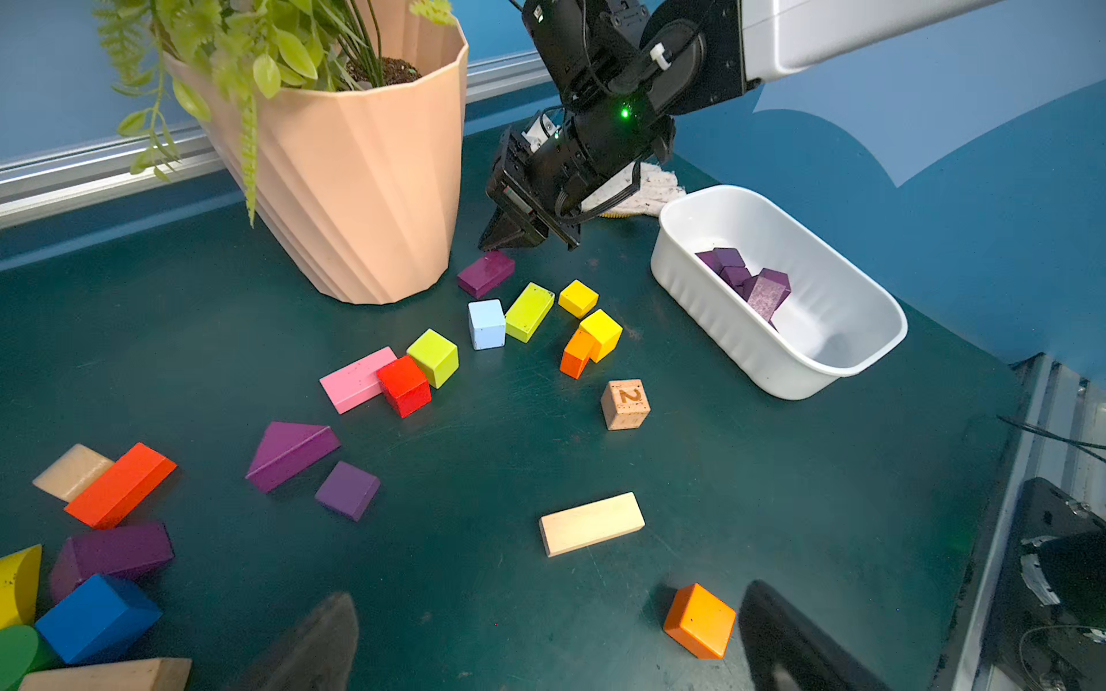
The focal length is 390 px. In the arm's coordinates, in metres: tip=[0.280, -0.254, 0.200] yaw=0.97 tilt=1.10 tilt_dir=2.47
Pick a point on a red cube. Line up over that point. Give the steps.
Red cube: at (404, 384)
Where the gripper would land: (502, 645)
Offset right in the image ≈ -0.086 m
Offset up in the image ≈ 0.154 m
Image right, in the arm's axes = (cos(yaw), sin(yaw)) = (cos(0.97), sin(0.97)) = (0.565, 0.825)
Image up, in the arm's axes = (-sin(yaw), cos(yaw)) = (-0.825, 0.565)
Move = offset right × image right + offset up × image up = -0.086 × (0.565, 0.825) + 0.154 × (-0.825, 0.565) = (-0.176, 0.016) m
Goal = tip + move = (0.280, -0.254) + (-0.176, 0.016) = (0.104, -0.238) m
Distance to move = √((-0.176)² + 0.016²) = 0.177 m
Lined up before the move (within 0.02 m)? 0.177 ≥ 0.02, so no
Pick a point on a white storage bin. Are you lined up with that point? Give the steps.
White storage bin: at (779, 382)
Where the gripper would land: (502, 645)
Offset right in the image ≈ 0.244 m
Offset up in the image ≈ 0.191 m
Image right, in the arm's axes = (cos(yaw), sin(yaw)) = (cos(0.97), sin(0.97)) = (0.565, 0.825)
Image up, in the arm's axes = (-sin(yaw), cos(yaw)) = (-0.825, 0.565)
Move = offset right × image right + offset up × image up = 0.244 × (0.565, 0.825) + 0.191 × (-0.825, 0.565) = (-0.020, 0.309) m
Goal = tip + move = (0.280, -0.254) + (-0.020, 0.309) = (0.260, 0.055) m
Distance to move = √((-0.020)² + 0.309²) = 0.310 m
Lined up (within 0.02 m)? 0.310 ≥ 0.02, so no
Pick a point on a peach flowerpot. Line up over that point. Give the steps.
Peach flowerpot: at (358, 197)
Where the gripper would land: (502, 645)
Offset right in the image ≈ -0.123 m
Offset up in the image ≈ 0.239 m
Image right, in the arm's axes = (cos(yaw), sin(yaw)) = (cos(0.97), sin(0.97)) = (0.565, 0.825)
Image up, in the arm's axes = (-sin(yaw), cos(yaw)) = (-0.825, 0.565)
Move = offset right × image right + offset up × image up = -0.123 × (0.565, 0.825) + 0.239 × (-0.825, 0.565) = (-0.267, 0.034) m
Goal = tip + move = (0.280, -0.254) + (-0.267, 0.034) = (0.013, -0.220) m
Distance to move = √((-0.267)² + 0.034²) = 0.269 m
Lined up before the move (within 0.02 m)? 0.269 ≥ 0.02, so no
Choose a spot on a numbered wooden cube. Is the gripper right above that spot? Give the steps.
Numbered wooden cube: at (625, 404)
Where the gripper would land: (502, 645)
Offset right in the image ≈ 0.089 m
Offset up in the image ≈ 0.153 m
Image right, in the arm's axes = (cos(yaw), sin(yaw)) = (cos(0.97), sin(0.97)) = (0.565, 0.825)
Image up, in the arm's axes = (-sin(yaw), cos(yaw)) = (-0.825, 0.565)
Move = offset right × image right + offset up × image up = 0.089 × (0.565, 0.825) + 0.153 × (-0.825, 0.565) = (-0.076, 0.160) m
Goal = tip + move = (0.280, -0.254) + (-0.076, 0.160) = (0.204, -0.094) m
Distance to move = √((-0.076)² + 0.160²) = 0.177 m
Lined up (within 0.02 m)? 0.177 ≥ 0.02, so no
